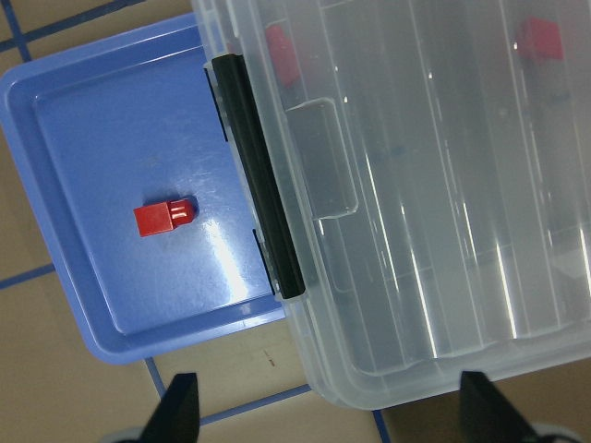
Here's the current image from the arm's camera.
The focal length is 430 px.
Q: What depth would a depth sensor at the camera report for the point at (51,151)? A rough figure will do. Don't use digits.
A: Four hundred seventy millimetres.
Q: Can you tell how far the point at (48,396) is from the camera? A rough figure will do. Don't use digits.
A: Five hundred thirteen millimetres.
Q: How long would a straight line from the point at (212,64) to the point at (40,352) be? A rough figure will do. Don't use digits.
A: Four hundred nineteen millimetres.
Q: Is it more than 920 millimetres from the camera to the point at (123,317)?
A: Nope.
